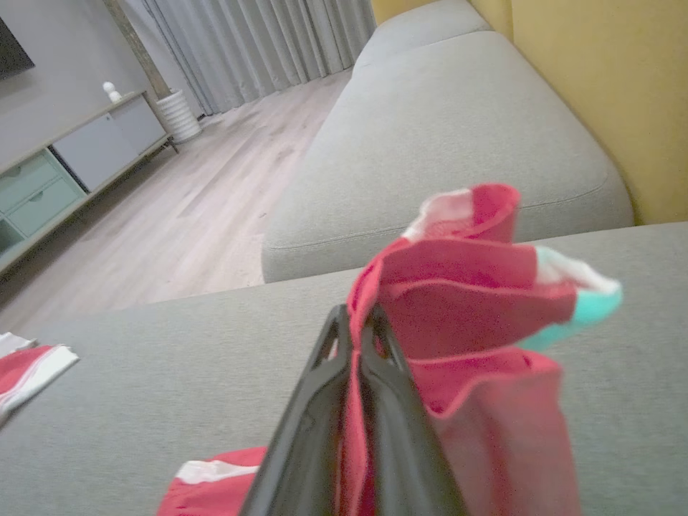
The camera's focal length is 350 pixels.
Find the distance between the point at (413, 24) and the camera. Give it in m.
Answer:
1.729 m
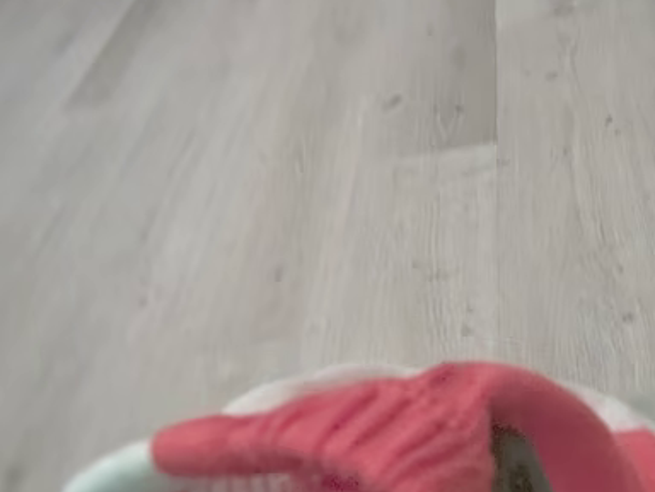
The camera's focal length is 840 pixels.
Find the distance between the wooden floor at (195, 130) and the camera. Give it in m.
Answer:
1.342 m
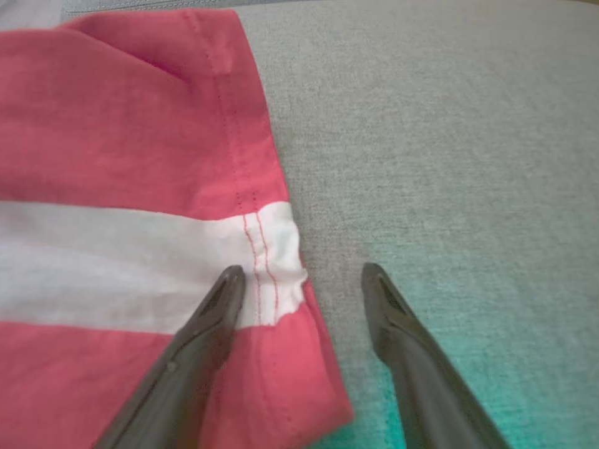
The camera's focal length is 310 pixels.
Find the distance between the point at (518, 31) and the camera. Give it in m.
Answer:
0.208 m
